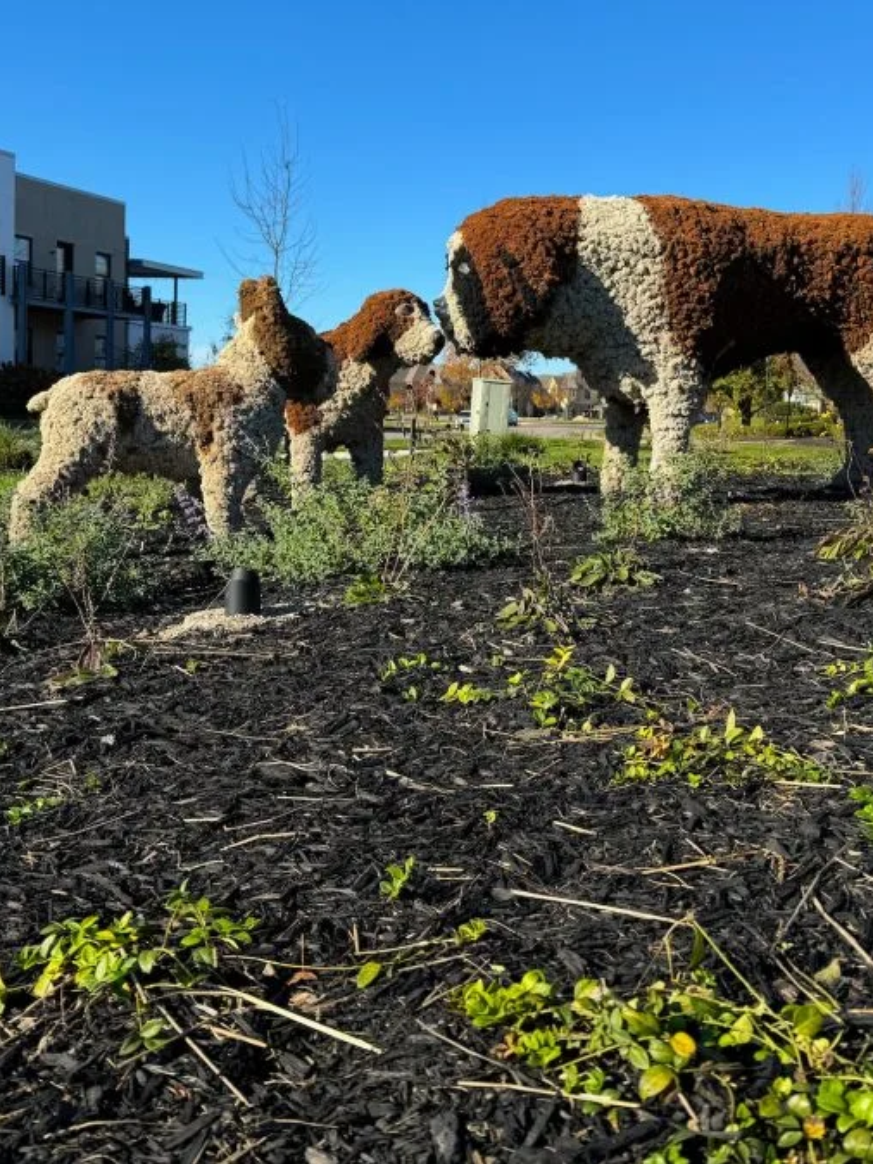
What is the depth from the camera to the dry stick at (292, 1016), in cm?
226.8
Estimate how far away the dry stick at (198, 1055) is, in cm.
215.9
